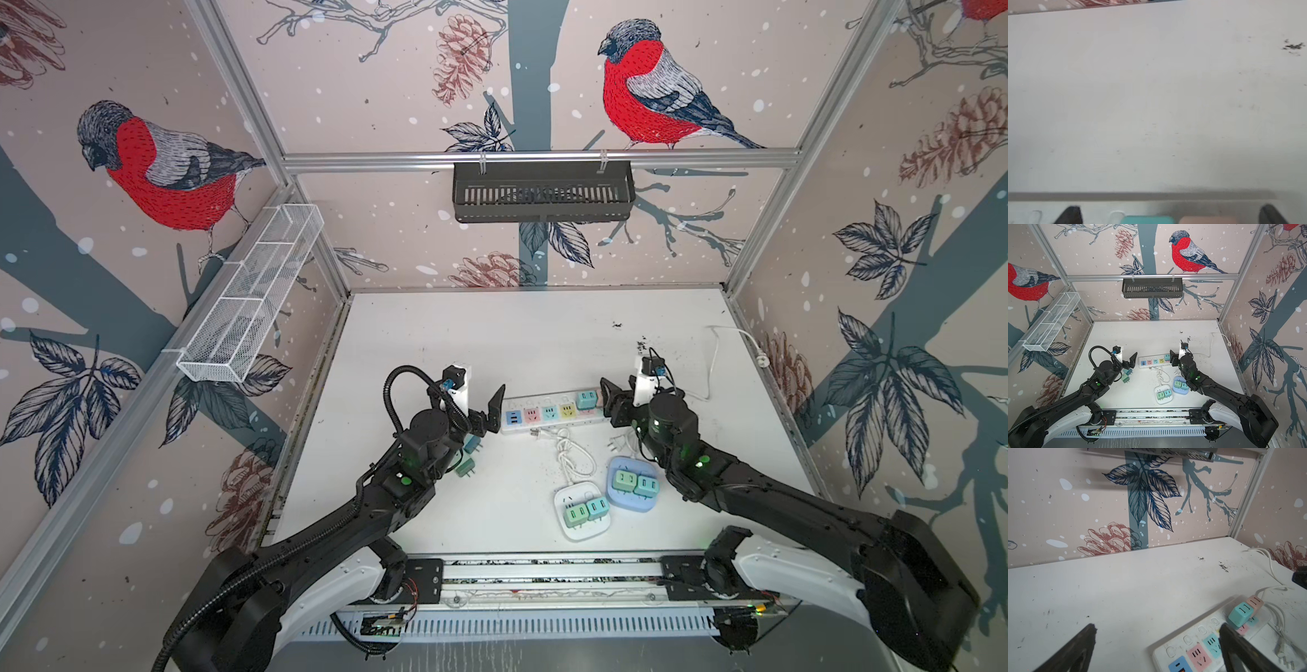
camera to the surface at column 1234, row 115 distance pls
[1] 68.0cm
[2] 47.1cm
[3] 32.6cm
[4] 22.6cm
[3]
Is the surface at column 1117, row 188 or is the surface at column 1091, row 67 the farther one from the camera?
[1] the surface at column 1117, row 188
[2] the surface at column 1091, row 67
[2]
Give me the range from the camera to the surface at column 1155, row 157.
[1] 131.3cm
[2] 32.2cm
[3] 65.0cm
[2]
